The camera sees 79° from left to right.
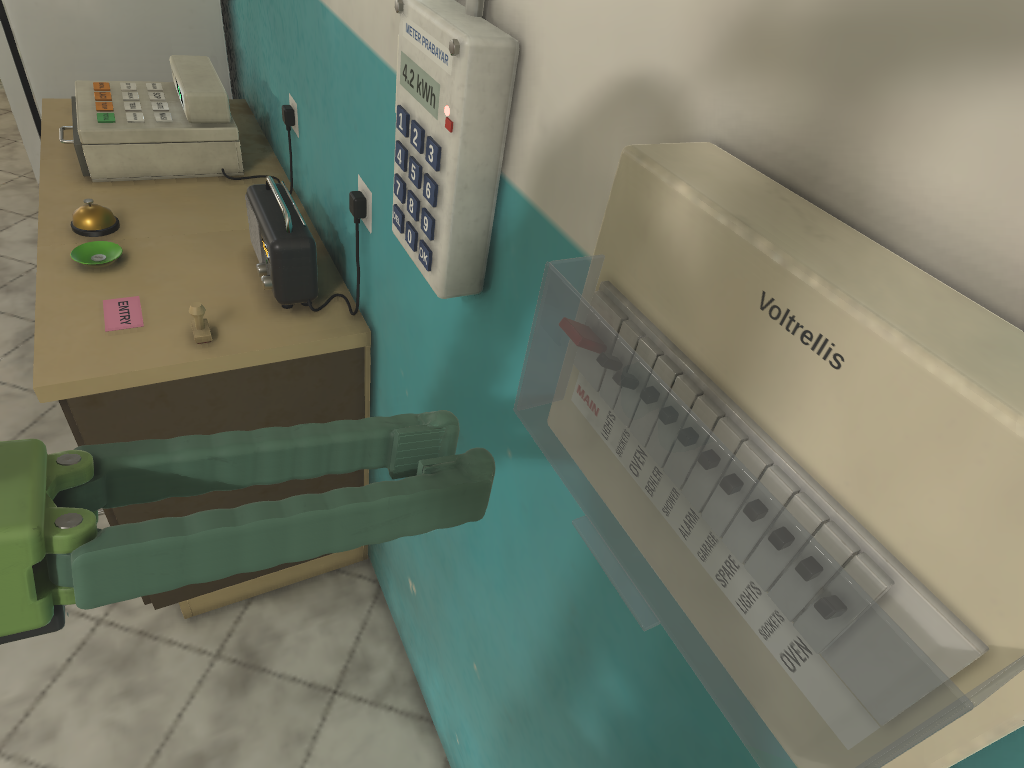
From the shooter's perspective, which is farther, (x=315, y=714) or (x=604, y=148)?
(x=315, y=714)

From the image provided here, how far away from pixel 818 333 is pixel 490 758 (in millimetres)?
1095

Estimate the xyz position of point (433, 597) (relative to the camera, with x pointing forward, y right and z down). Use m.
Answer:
(1.233, -0.156, 0.424)

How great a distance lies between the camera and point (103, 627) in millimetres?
1496

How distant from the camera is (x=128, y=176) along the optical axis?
1.51m

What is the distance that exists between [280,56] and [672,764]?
1.60 metres

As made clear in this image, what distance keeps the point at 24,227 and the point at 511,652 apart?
9.626ft

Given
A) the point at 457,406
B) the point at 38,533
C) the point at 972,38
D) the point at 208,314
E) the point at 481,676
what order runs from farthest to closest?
the point at 208,314, the point at 481,676, the point at 457,406, the point at 972,38, the point at 38,533

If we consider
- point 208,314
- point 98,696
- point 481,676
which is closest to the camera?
point 481,676

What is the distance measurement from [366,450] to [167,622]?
1.50 meters

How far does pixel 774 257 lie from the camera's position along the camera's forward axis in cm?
29.4

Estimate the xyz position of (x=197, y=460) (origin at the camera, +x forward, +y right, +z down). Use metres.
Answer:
(0.311, -0.157, 0.038)

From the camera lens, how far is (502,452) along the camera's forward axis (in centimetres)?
79.7

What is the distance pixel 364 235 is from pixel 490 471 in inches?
35.79

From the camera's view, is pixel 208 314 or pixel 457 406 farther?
pixel 208 314

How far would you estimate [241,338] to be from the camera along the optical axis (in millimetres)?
1151

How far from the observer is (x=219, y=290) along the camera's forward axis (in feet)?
4.10

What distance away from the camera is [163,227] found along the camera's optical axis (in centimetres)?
138.8

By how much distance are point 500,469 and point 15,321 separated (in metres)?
2.29

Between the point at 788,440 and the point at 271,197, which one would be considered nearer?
the point at 788,440

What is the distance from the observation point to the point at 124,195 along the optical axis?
1.46 m

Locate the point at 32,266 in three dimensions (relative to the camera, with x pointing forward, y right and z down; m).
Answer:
(2.480, -1.914, -0.469)

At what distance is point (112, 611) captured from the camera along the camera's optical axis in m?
1.53
